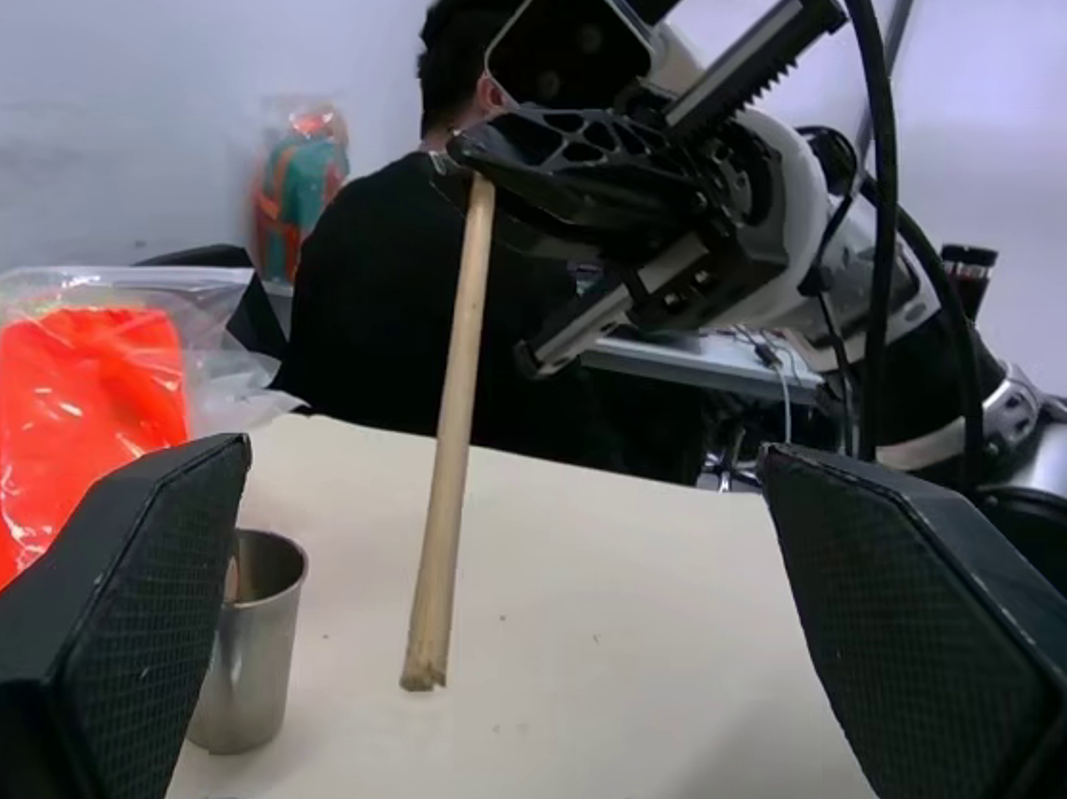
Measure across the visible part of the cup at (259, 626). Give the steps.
True span ≈ 9.9 cm
Edge pixels: (228, 753), (281, 537)
Span in the image = sqrt((281 - 228)^2 + (753 - 537)^2) = 222 px
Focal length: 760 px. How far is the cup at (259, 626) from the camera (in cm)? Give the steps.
Distance = focal length * true span / span in the image = 760 * 9.9 / 222 = 33.9 cm
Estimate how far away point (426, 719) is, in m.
0.376
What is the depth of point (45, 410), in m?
0.413
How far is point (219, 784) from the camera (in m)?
0.321
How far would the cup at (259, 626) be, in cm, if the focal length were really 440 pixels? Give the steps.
Distance = focal length * true span / span in the image = 440 * 9.9 / 222 = 19.6 cm
